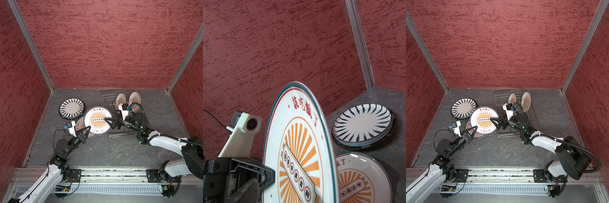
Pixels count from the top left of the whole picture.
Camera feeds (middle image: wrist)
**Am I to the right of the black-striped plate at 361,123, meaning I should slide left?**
no

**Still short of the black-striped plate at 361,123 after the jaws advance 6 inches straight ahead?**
yes

